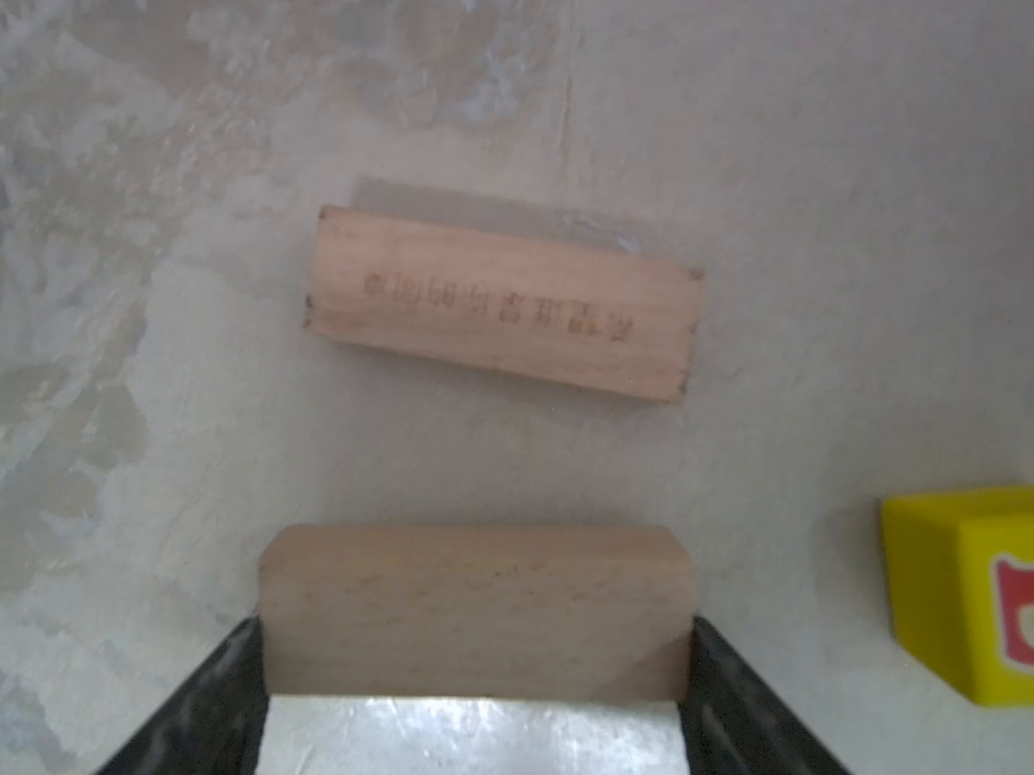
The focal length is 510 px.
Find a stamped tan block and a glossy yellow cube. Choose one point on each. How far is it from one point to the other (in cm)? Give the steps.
Stamped tan block: at (505, 301), depth ≈ 9.8 cm
Glossy yellow cube: at (1020, 593), depth ≈ 8.3 cm
Difference in the image plane ≈ 9.5 cm
Depth difference = 9.8 − 8.3 = 1.5 cm
Distance = √(difference in the image plane² + depth difference²) = √(9.5² + 1.5²) = 9.6 cm
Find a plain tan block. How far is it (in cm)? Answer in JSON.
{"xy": [475, 585], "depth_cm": 8.8}
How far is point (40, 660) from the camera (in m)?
0.125
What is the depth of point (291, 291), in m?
0.118
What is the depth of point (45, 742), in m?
0.125
